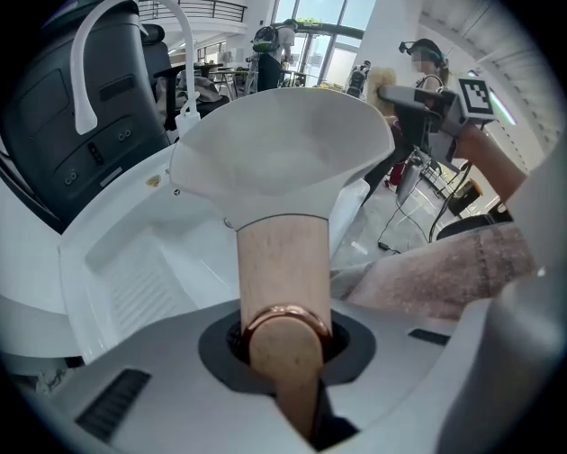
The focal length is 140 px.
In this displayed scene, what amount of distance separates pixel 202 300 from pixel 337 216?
0.288m

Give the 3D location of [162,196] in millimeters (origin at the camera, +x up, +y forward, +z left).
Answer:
(68, 245, 274)

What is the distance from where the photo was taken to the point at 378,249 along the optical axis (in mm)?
1269

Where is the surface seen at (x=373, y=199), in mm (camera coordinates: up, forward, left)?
(388, 1690, -1276)

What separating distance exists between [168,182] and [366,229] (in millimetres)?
1643

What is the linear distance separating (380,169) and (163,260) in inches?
54.87

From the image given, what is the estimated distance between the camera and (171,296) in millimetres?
171

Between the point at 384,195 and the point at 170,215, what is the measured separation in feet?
8.156

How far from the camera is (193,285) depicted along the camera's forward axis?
8.01 inches

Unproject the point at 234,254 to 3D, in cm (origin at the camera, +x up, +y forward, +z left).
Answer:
(-7.2, 33.9, 12.7)

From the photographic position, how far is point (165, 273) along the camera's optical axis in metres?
0.192

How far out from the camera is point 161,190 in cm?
23.8

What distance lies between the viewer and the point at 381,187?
1.920 m

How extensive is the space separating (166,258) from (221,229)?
177 millimetres

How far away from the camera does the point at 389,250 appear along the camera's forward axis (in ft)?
4.220

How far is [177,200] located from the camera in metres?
0.283

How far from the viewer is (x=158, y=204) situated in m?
0.244

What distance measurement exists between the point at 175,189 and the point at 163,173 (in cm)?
5.4
